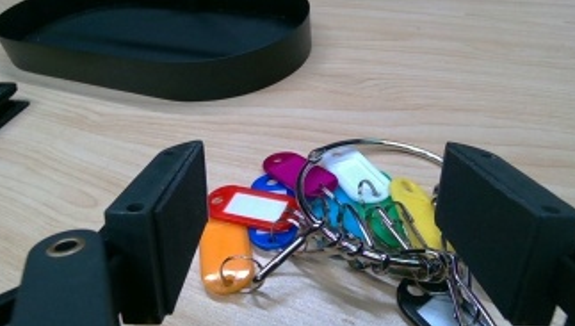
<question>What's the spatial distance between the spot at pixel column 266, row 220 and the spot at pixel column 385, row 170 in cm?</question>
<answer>about 7.0 centimeters</answer>
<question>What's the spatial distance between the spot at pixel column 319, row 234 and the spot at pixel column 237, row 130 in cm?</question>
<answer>about 10.8 centimeters</answer>
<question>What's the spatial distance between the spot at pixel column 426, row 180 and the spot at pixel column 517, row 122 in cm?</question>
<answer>about 7.6 centimeters</answer>
